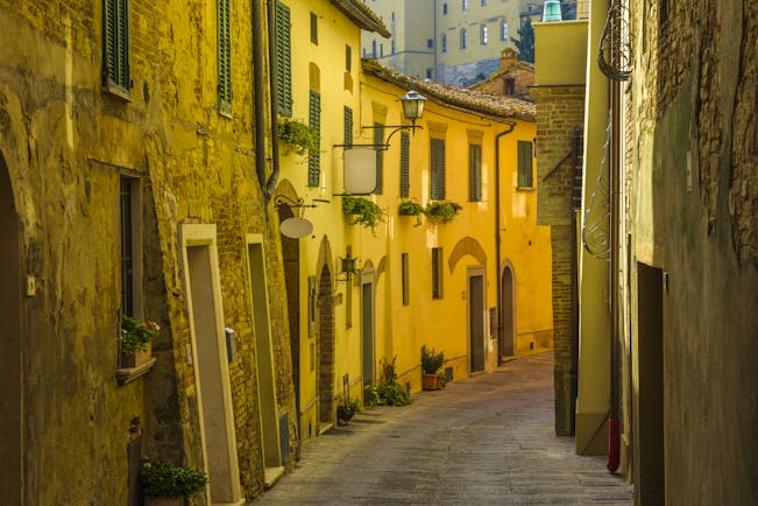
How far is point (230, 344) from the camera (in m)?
12.688
